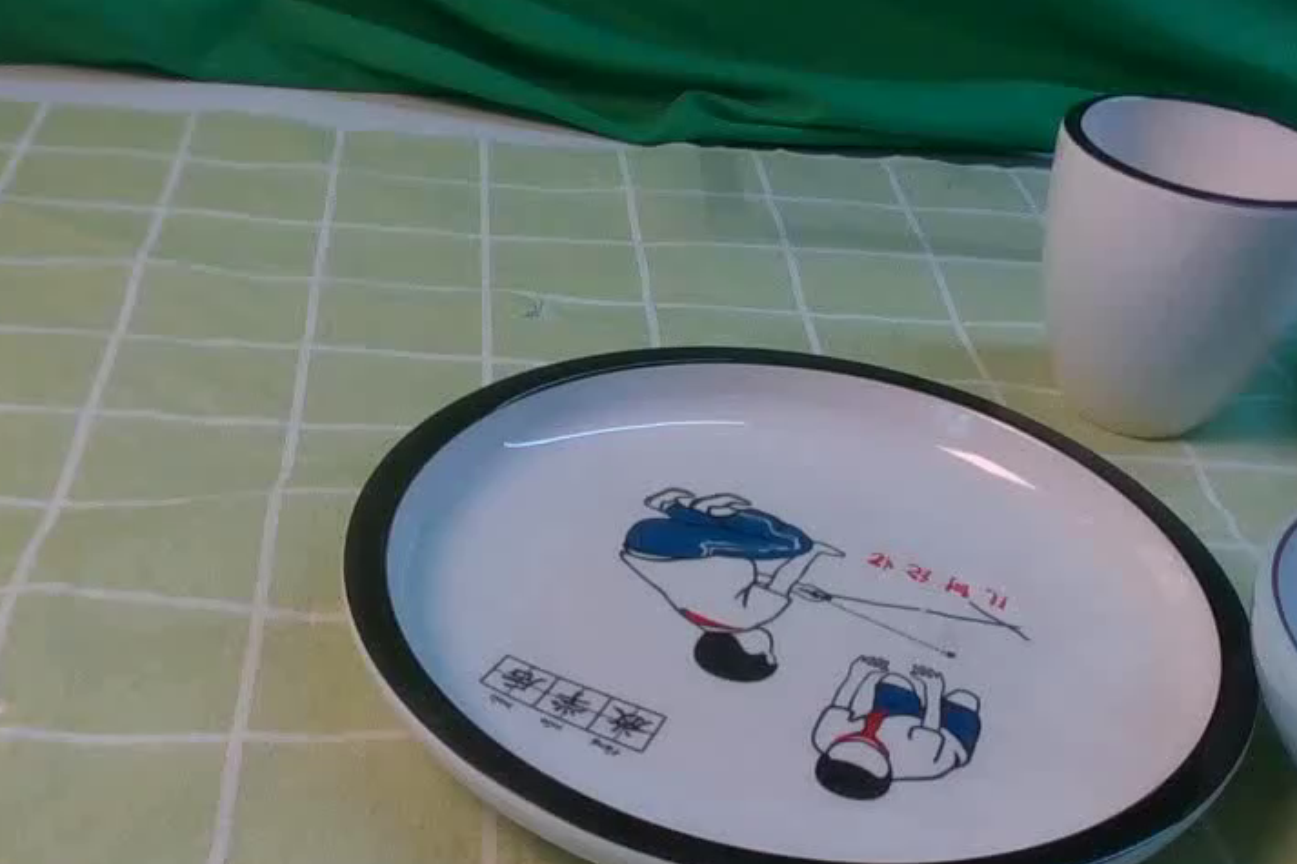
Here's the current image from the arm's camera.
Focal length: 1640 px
Find the true width of the cup near (1196, 193). [cm] Leave out the unit.
6.8

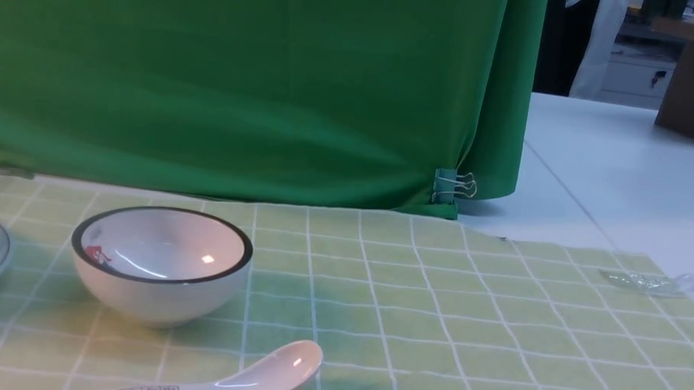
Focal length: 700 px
Find the true width of the bowl near (162, 257). [cm] Leave out the unit.
9.7

